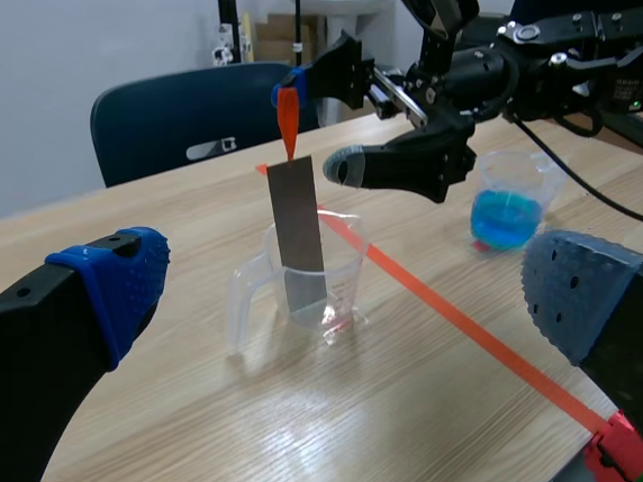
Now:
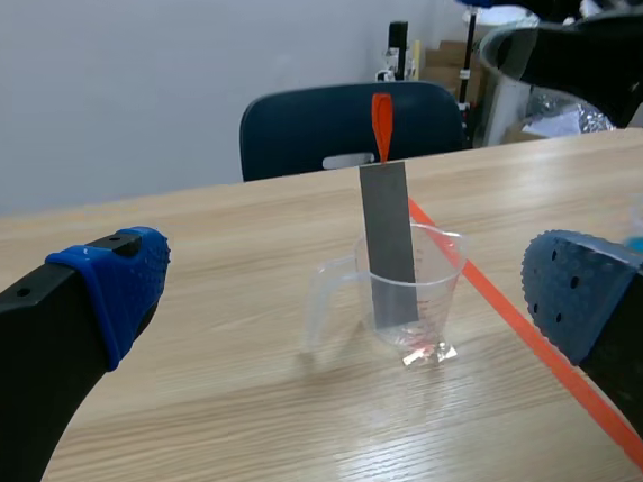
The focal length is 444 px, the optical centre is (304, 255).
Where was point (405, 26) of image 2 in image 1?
[233, 1]
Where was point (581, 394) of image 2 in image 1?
[472, 333]
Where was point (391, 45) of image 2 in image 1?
[223, 21]
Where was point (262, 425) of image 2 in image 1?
[213, 438]
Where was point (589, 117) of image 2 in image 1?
hidden
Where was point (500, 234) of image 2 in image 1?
[375, 204]
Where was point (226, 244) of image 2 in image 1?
hidden
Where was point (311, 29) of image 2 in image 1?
[137, 7]
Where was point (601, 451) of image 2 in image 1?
[497, 375]
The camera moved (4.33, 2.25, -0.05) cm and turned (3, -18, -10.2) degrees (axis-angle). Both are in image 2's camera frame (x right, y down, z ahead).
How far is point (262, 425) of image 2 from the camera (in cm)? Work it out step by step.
Match in image 1: (213, 438)
Lens distortion: small
Corrected for the turn = (213, 438) rotated by (-3, 18, 10.2) degrees = (320, 454)
Disparity in x = 320 - 262 = 58 px
Pixels from centre = 320 - 304 = 16 px
Depth = (focal length × move right - pixels from centre × move ahead) / disparity = (444 × 4.33 - 16 × (-0.05)) / 58 = (1922.52 - (-0.8)) / 58 = 1923.32 / 58 = 33.2 cm
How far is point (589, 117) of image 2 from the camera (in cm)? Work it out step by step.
Match in image 1: hidden, so can't triangulate
Depth by eye ≈ 237.5 cm
